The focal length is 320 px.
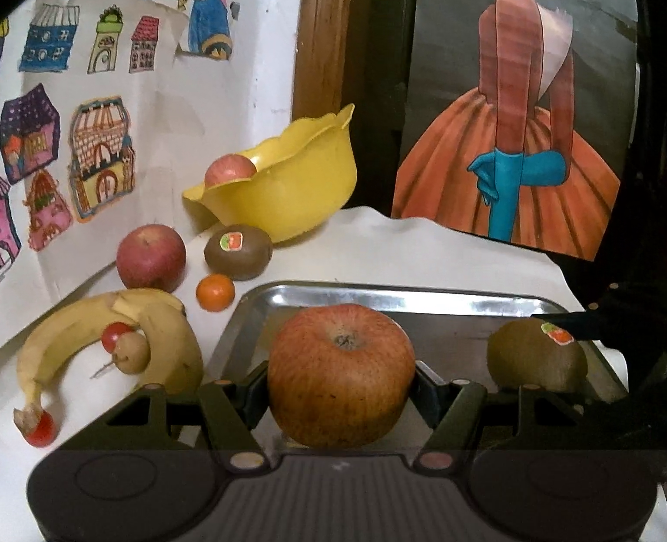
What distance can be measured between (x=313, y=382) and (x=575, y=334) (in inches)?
6.39

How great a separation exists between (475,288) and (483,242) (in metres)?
0.158

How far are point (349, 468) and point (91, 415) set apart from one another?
0.627 feet

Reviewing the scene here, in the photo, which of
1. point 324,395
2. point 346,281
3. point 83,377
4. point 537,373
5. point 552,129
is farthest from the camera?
point 552,129

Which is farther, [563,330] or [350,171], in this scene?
[350,171]

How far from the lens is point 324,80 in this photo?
1.465 ft

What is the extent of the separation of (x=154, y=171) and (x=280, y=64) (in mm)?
294

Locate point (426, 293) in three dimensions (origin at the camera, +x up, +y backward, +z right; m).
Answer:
(-0.019, -0.274, 0.081)

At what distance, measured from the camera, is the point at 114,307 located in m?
0.204

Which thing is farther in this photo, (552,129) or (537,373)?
(552,129)

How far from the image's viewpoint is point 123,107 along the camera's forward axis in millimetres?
225

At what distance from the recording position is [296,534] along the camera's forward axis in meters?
0.036

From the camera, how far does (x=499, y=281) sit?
34.7 cm

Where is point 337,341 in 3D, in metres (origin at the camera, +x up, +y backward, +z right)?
(-0.027, -0.123, 0.002)

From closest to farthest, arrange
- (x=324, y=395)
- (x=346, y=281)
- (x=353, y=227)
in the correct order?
(x=324, y=395), (x=346, y=281), (x=353, y=227)

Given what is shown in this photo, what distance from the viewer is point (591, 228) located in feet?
2.109

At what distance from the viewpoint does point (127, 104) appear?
0.230 meters

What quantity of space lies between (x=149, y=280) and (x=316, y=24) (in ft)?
1.470

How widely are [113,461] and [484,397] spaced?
10.1 centimetres

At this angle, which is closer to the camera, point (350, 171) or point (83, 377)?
point (83, 377)

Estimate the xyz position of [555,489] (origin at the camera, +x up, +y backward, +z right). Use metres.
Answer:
(-0.039, -0.037, 0.040)

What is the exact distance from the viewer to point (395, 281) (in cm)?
32.9

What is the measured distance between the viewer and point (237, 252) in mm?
279
